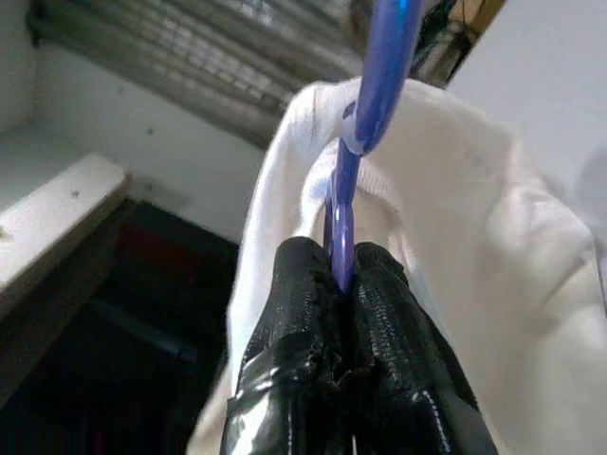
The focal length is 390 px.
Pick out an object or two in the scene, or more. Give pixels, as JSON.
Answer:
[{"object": "thin purple plastic hanger", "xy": [364, 123]}]

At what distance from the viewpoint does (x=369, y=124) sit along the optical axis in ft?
0.22

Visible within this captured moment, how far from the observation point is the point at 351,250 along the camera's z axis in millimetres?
84

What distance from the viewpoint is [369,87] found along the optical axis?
0.07 m

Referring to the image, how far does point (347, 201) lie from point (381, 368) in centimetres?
4.0

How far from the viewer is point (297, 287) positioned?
70mm

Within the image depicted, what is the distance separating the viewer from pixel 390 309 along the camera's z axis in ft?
0.22

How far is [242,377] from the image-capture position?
61mm

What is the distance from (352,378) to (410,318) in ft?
0.05

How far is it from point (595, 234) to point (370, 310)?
22.7cm

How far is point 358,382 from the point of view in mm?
61

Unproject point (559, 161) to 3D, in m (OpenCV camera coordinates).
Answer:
(0.192, -0.046, 0.287)

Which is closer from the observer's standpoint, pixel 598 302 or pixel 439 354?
pixel 439 354

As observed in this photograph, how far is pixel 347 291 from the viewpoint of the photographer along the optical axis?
7.5cm

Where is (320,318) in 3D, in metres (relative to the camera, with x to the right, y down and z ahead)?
(0.003, 0.016, 0.064)

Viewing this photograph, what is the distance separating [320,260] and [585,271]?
8.21 inches

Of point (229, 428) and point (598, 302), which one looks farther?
point (598, 302)
